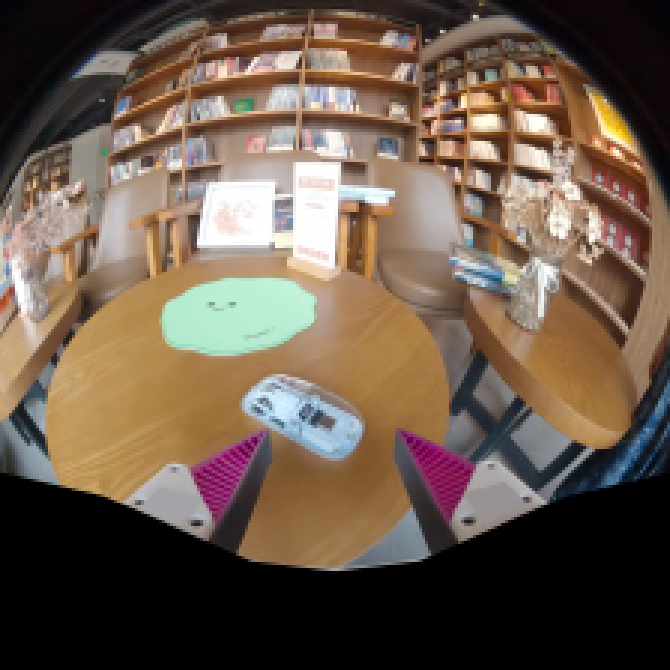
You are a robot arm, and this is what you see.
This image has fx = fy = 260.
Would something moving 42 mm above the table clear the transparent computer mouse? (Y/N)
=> Y
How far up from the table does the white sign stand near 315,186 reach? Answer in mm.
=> ~203 mm
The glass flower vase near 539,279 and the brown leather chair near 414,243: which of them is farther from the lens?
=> the brown leather chair
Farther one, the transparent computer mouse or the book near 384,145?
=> the book
